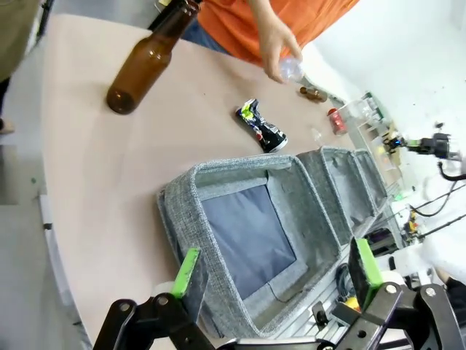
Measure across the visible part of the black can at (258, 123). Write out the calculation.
Physical size ≈ 12.6 cm
Edges: (243, 105), (279, 149)
Size in the image = √((279 - 243)² + (149 - 105)²) = 57 px
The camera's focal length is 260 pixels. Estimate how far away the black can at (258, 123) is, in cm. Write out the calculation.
Depth = focal length · physical size / size in the image = 260 · 12.6 / 57 = 57.5 cm
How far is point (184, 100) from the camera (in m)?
0.48
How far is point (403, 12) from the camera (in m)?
2.54
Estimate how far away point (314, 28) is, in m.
0.71
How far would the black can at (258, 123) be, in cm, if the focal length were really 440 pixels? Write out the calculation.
Depth = focal length · physical size / size in the image = 440 · 12.6 / 57 = 97.3 cm
